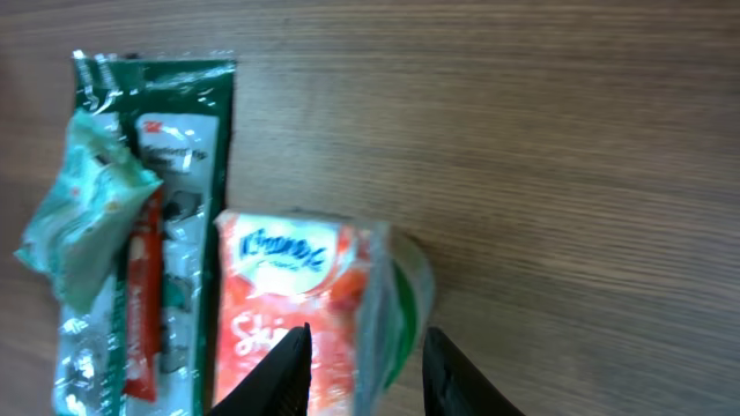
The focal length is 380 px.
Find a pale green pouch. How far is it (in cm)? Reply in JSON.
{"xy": [75, 235], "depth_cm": 22.3}
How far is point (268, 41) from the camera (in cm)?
24.3
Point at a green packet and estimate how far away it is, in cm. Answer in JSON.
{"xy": [157, 99], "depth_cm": 26.3}
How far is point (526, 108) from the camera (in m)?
0.198
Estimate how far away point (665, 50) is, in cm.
17.9
